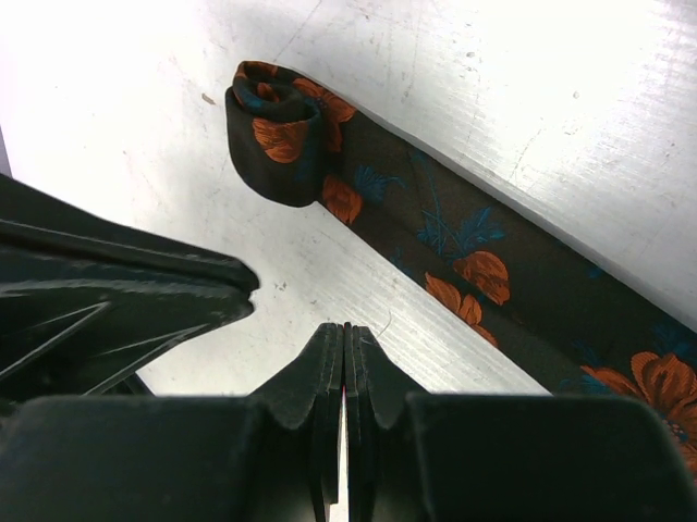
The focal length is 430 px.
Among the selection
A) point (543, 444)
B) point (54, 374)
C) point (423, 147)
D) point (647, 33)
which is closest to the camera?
point (543, 444)

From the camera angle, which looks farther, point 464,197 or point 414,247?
point 414,247

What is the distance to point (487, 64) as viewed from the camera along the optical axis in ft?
0.46

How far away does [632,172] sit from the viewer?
0.12 m

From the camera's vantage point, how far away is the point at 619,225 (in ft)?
0.43

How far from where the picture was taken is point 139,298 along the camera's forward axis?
0.11 meters

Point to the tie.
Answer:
(479, 272)

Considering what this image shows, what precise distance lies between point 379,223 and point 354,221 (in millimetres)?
15

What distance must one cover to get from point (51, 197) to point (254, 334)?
18.6 centimetres

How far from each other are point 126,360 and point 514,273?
0.417ft

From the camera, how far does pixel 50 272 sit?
103 millimetres

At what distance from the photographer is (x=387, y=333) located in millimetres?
208

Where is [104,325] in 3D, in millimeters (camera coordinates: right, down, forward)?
(-70, 19, 123)

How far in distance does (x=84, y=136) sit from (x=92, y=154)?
0.055 feet

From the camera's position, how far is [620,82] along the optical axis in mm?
119

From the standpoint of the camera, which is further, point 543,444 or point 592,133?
point 592,133

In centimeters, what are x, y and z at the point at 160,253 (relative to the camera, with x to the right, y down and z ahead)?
(-5.0, -0.1, 11.4)

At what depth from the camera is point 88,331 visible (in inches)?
4.95
